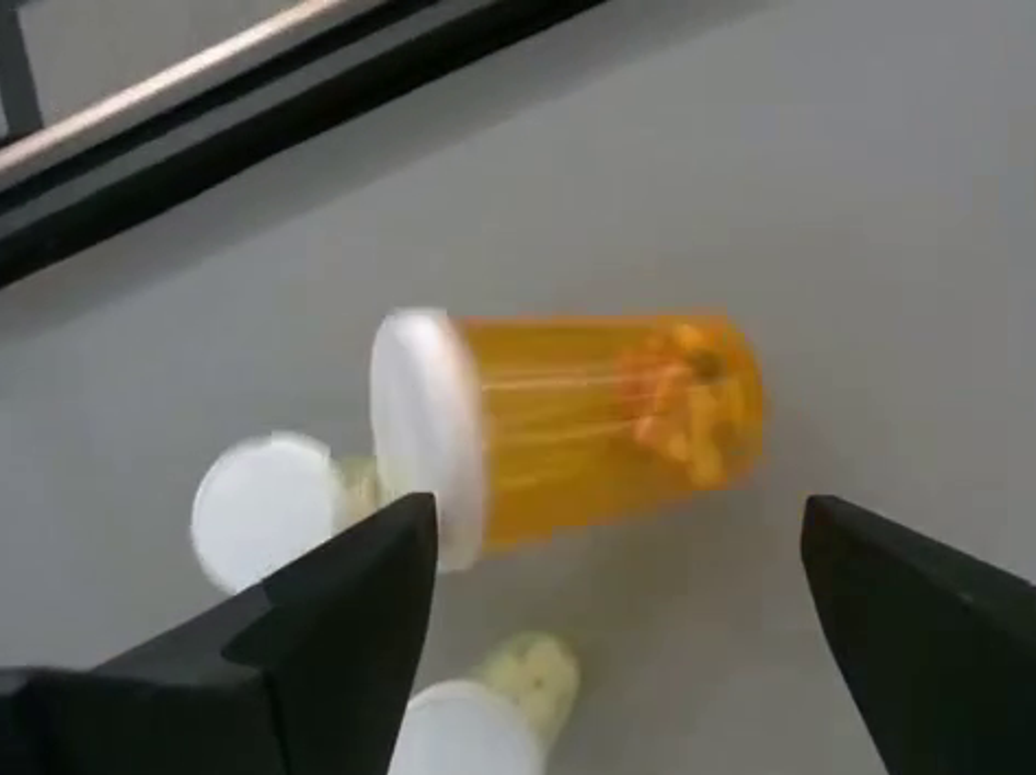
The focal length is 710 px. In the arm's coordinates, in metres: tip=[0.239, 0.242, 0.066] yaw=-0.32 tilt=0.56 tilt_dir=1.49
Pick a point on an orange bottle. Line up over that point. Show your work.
Orange bottle: pixel (574, 428)
Where the gripper would land: (639, 528)
Offset right in the image ≈ -0.009 m
Offset up in the image ≈ 0.016 m
Image right, in the arm's axes = (cos(yaw), sin(yaw)) = (cos(-0.32), sin(-0.32)) = (0.949, -0.315)
Image up, in the arm's axes = (-sin(yaw), cos(yaw)) = (0.315, 0.949)
Move = offset right × image right + offset up × image up = -0.009 × (0.949, -0.315) + 0.016 × (0.315, 0.949) = (-0.004, 0.018) m
New position = tip + move = (0.239, 0.242) + (-0.004, 0.018) = (0.235, 0.260) m
Distance to move = √((-0.004)² + 0.018²) = 0.018 m
Lined up before the move (within 0.02 m)? 0.018 < 0.02, so yes
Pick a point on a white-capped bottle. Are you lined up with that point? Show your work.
White-capped bottle: pixel (266, 509)
Where the gripper would land: (639, 528)
Offset right in the image ≈ -0.058 m
Offset up in the image ≈ 0.002 m
Image right, in the arm's axes = (cos(yaw), sin(yaw)) = (cos(-0.32), sin(-0.32)) = (0.949, -0.315)
Image up, in the arm's axes = (-sin(yaw), cos(yaw)) = (0.315, 0.949)
Move = offset right × image right + offset up × image up = -0.058 × (0.949, -0.315) + 0.002 × (0.315, 0.949) = (-0.054, 0.020) m
New position = tip + move = (0.239, 0.242) + (-0.054, 0.020) = (0.185, 0.262) m
Distance to move = √((-0.054)² + 0.020²) = 0.058 m
Lined up (within 0.02 m)? 0.058 ≥ 0.02, so no
